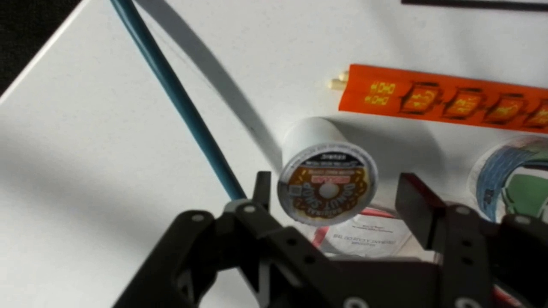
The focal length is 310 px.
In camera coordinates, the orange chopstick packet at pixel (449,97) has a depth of 17.6 cm.
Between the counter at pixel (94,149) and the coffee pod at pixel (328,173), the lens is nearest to the coffee pod.
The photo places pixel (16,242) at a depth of 21.6 cm.
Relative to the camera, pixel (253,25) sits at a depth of 15.5 cm.
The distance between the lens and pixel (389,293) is 8.3 cm.
